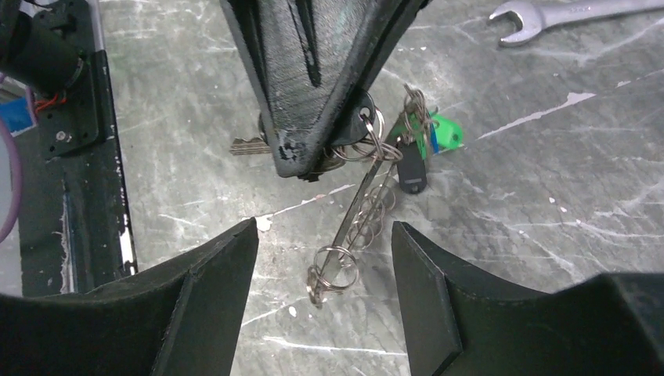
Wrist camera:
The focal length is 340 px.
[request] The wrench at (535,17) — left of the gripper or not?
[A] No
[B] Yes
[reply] A
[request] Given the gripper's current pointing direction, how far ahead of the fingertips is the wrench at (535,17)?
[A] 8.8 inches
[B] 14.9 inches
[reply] A
